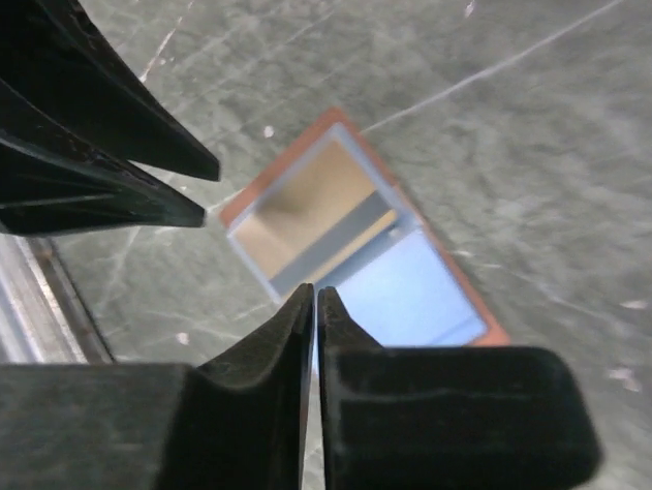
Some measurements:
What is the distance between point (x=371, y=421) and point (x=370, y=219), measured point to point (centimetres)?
19.0 cm
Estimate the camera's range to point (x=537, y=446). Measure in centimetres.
That's 2.9 cm.
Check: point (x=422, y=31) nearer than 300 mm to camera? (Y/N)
Y
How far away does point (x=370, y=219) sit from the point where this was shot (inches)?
I'd estimate 8.6 in.
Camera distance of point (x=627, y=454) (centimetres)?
Depth: 17.8 cm.
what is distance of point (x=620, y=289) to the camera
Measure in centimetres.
Point (x=620, y=289) sits about 17.7 cm away.
